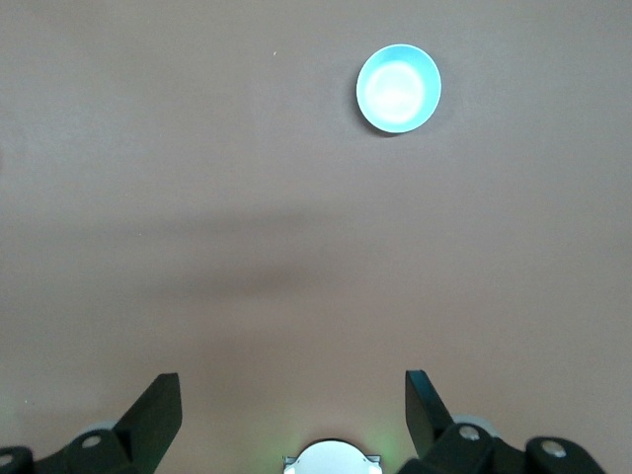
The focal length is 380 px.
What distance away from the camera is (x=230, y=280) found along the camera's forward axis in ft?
2.15

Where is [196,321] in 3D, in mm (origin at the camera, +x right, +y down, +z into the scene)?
(-217, 147, 675)

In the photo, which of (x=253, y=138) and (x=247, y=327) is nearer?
(x=253, y=138)

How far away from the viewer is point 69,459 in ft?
0.32

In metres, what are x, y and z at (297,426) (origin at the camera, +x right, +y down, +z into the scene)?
(-0.039, 0.352, 0.713)

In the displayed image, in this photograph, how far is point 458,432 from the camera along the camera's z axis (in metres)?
0.10

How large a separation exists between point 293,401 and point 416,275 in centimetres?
32.4

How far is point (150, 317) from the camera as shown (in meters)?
0.68

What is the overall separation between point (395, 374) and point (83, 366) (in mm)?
576

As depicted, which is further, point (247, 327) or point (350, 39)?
point (247, 327)

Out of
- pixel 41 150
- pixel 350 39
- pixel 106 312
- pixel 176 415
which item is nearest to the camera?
pixel 176 415

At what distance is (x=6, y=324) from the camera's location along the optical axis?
0.69 meters

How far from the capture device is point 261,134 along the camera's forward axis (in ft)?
1.97

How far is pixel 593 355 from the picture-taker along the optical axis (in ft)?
2.15

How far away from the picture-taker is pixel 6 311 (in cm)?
68.7

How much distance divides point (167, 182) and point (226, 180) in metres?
0.10

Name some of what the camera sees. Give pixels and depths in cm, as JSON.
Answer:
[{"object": "blue bowl", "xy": [398, 88], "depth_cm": 57.6}]

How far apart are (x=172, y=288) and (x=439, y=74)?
0.56 m
